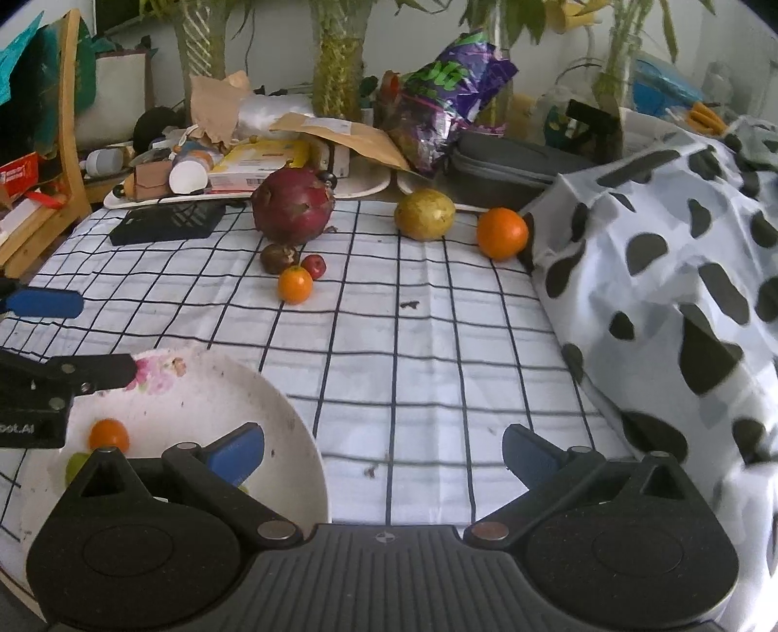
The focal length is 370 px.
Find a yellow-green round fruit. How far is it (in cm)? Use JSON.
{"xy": [425, 214], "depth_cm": 32.4}
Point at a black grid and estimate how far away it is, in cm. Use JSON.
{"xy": [409, 360], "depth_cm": 25.3}
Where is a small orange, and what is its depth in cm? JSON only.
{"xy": [501, 233], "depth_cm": 31.9}
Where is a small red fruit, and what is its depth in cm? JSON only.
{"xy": [314, 264], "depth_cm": 30.0}
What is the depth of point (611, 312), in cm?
25.2
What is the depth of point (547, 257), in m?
0.316
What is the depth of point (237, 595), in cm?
3.9
